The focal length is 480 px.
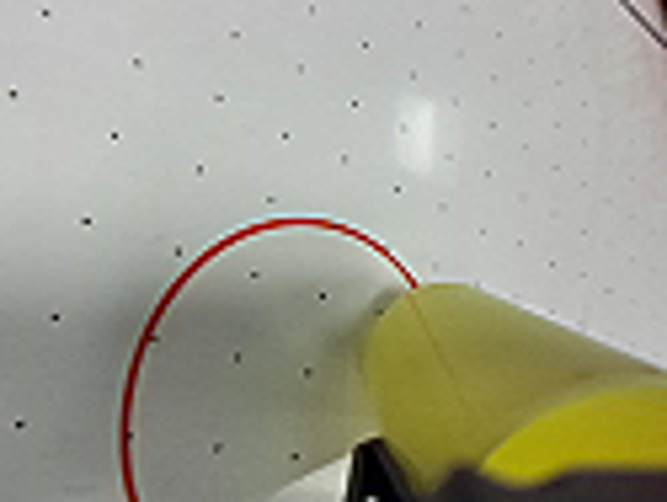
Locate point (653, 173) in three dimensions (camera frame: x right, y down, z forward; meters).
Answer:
(0.203, -0.049, 0.321)

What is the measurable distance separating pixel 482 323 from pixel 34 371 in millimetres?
115

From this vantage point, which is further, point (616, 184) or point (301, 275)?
point (616, 184)

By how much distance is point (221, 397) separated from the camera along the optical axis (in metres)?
0.139

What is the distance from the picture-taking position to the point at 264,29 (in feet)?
0.544

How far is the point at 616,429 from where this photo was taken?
14.6 centimetres

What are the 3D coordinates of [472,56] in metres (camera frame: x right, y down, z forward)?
(0.065, -0.091, 0.231)

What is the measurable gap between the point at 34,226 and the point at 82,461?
60 mm

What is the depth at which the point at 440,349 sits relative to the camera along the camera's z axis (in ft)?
0.419

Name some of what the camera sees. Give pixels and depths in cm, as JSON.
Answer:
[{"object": "red circle", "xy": [141, 349], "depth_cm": 12.8}]

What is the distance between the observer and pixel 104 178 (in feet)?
0.421

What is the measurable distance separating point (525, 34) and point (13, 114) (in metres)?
0.245

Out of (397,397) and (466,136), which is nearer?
(397,397)

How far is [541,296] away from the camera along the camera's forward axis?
235 millimetres

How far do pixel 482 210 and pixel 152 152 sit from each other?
0.473 ft

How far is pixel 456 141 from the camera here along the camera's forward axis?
8.47 inches

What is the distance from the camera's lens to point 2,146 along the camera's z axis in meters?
0.115

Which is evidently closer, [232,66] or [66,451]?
[66,451]
